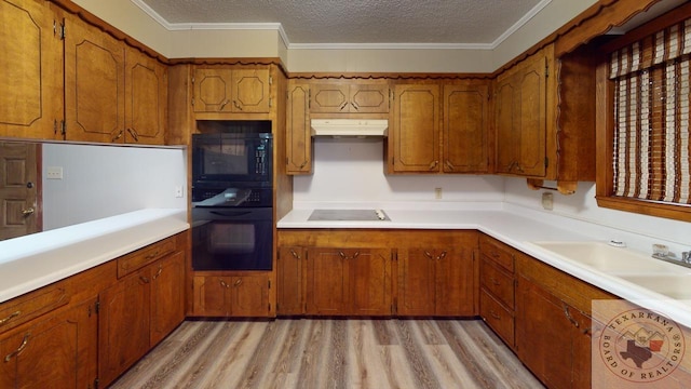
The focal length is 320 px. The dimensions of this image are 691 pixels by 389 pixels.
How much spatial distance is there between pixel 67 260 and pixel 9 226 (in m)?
0.98

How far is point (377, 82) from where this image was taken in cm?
296

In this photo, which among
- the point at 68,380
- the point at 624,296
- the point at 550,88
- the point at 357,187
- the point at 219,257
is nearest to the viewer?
the point at 624,296

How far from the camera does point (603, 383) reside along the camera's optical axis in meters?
1.38

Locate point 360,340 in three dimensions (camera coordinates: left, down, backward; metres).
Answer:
(-0.11, 1.11, -2.42)

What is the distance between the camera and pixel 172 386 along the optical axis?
6.25 feet

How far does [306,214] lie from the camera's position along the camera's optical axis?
3035 mm

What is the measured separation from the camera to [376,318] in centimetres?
273

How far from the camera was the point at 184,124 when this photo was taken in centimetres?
257

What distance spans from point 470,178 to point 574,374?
204cm

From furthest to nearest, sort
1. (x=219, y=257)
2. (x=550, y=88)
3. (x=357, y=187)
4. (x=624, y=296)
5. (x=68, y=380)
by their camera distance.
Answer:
(x=357, y=187)
(x=219, y=257)
(x=550, y=88)
(x=68, y=380)
(x=624, y=296)

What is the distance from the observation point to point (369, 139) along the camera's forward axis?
3.26m

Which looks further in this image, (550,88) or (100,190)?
(100,190)

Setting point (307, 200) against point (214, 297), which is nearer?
point (214, 297)

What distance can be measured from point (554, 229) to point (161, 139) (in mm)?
3107

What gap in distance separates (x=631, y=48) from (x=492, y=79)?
1.22 metres

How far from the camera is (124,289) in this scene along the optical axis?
1.89 metres

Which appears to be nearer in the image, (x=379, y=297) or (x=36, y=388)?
(x=36, y=388)

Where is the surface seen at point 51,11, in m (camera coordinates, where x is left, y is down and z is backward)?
(1.46, -0.91, -1.57)

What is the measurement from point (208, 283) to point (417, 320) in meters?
1.78

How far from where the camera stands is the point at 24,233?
217 centimetres

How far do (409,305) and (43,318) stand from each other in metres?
2.29

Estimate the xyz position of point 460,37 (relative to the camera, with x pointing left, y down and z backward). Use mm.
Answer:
(-1051, -1436, -2906)
